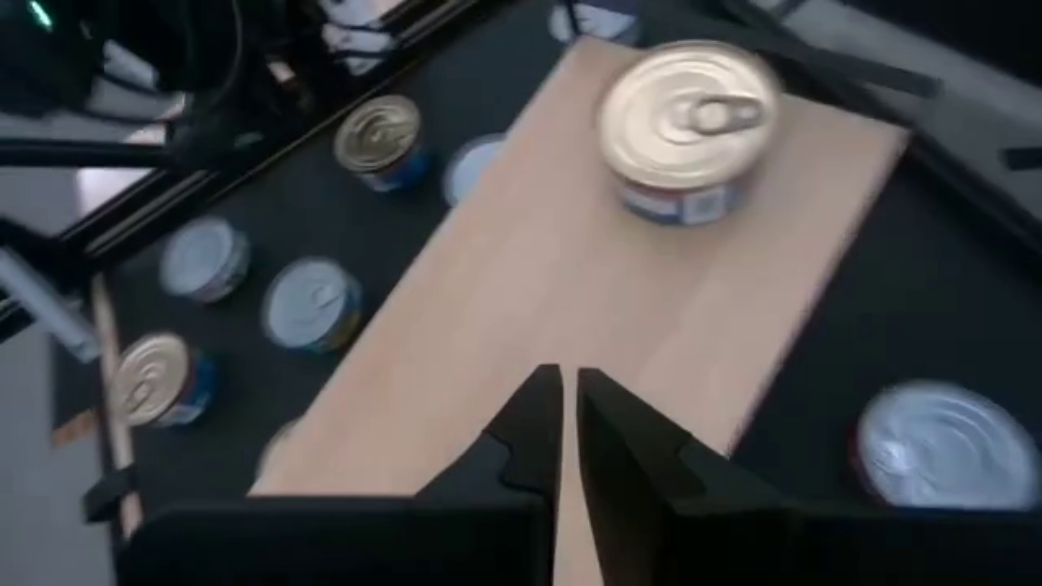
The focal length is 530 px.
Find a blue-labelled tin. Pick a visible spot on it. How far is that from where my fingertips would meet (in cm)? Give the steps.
Where the fingertips would meet: at (574, 385), depth: about 10.9 cm
Blue-labelled tin: at (165, 383), depth: about 46.7 cm
Forward = object depth - fingertip depth = 46.7 - 10.9 = 35.8 cm
Right of the fingertips: about -33.1 cm
Down from the fingertips: about 6.0 cm
Distance = sqrt(forward^2 + right^2 + down^2) = sqrt(35.8^2 + (-33.1)^2 + 6.0^2) = 49.1 cm
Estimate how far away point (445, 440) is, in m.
0.266
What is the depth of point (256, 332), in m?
0.514
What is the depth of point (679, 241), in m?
0.270
